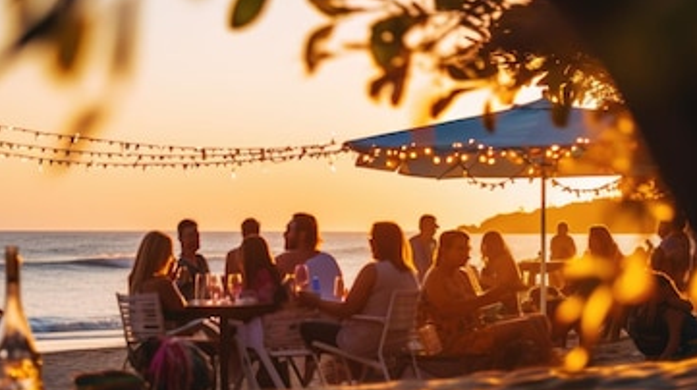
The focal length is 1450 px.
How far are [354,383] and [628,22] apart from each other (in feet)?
25.9

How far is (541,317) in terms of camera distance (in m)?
9.65

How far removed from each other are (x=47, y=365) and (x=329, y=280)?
717 cm

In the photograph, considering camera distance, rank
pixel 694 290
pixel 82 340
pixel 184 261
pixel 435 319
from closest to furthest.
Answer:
pixel 694 290 < pixel 435 319 < pixel 184 261 < pixel 82 340

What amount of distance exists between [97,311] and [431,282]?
1138 inches

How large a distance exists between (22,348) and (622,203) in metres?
2.76

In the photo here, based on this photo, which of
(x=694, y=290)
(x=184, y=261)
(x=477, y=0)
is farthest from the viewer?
(x=184, y=261)

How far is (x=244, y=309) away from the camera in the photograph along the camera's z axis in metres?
9.84

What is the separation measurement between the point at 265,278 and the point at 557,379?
176 inches

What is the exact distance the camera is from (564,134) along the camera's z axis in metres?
13.4

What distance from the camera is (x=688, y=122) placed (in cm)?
218

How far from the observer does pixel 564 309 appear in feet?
10.7

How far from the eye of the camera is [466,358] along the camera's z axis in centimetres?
948

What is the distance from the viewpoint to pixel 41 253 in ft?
228

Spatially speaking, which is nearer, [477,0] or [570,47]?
[477,0]

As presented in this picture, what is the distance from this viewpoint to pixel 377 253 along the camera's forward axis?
9961mm

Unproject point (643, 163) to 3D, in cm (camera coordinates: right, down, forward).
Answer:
(70, -7, 347)

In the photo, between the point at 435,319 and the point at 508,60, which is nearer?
the point at 508,60

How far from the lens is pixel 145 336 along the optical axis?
10044 mm

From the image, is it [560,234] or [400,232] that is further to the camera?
[560,234]

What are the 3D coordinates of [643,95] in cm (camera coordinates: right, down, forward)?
(45, -15, 225)

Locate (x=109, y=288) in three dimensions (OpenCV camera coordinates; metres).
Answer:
(-8.07, 3.15, 48.59)

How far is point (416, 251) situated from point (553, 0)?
12.8 metres
